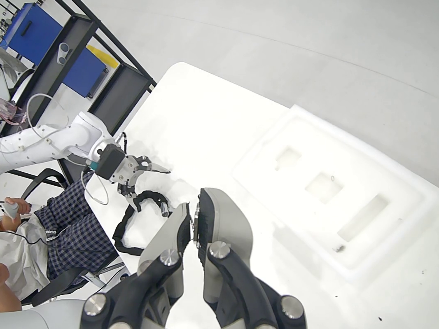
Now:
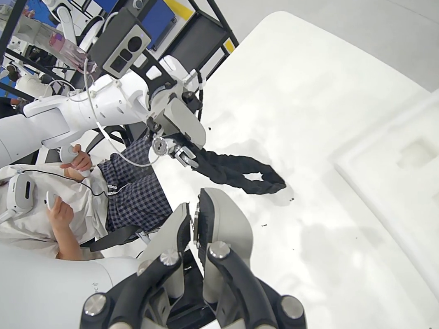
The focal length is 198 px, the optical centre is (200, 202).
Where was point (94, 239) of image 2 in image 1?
[36, 291]
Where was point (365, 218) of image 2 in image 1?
[264, 215]
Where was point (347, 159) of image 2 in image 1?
[239, 172]
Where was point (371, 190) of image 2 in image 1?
[260, 191]
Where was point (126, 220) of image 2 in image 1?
[69, 263]
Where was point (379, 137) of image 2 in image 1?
[257, 150]
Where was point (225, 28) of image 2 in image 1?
[146, 76]
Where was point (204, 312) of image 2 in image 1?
out of view
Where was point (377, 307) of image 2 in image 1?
[288, 286]
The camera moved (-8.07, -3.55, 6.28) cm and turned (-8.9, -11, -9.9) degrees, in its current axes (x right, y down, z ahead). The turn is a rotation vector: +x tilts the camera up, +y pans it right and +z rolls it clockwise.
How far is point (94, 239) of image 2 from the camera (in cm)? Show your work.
In image 1: (36, 291)
Lens distortion: too large to triangulate
Depth ≈ 89.7 cm
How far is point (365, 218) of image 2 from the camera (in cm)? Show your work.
In image 1: (264, 215)
Lens distortion: too large to triangulate
Depth ≈ 34.2 cm
